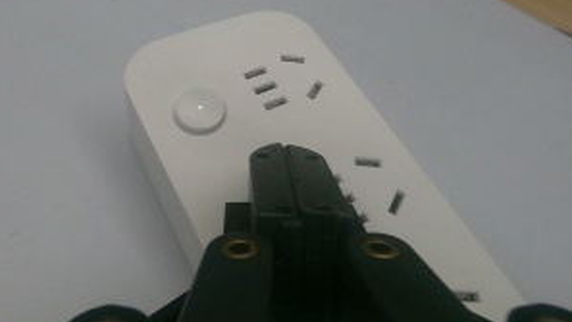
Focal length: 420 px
Prompt: If I drag the round button at 201,108 straight away from the white power strip, which way does it move in the image, right or left? Answer in JSON.
Response: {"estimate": "left"}

Prompt: A robot computes the horizontal offset from the white power strip to the round button at 201,108 in image pixels, with x increasing rightward. Is that offset negative or positive? Answer in JSON.
Response: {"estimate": "negative"}

